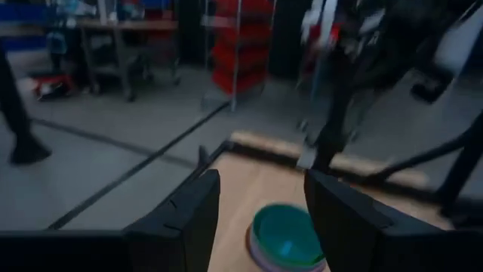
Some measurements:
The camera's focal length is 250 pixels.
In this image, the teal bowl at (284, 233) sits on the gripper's right.
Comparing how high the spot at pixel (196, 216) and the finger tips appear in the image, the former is lower.
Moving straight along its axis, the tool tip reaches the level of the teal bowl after 32 centimeters.
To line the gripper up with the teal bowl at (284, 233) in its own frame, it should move 7 centimeters to the right and 31 centimeters down.
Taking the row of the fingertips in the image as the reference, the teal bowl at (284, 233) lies below it.
